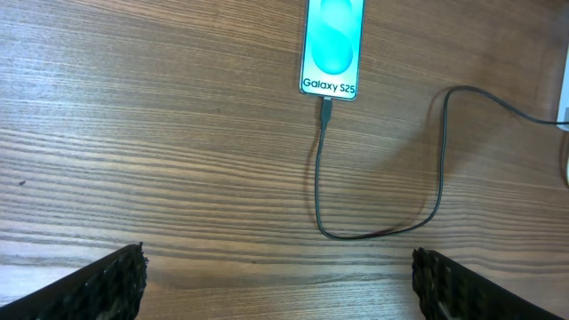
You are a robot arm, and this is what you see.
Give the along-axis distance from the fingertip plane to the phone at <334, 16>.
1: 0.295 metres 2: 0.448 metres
1
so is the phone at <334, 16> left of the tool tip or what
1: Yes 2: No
2
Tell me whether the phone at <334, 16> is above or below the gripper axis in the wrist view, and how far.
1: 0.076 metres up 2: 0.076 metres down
1
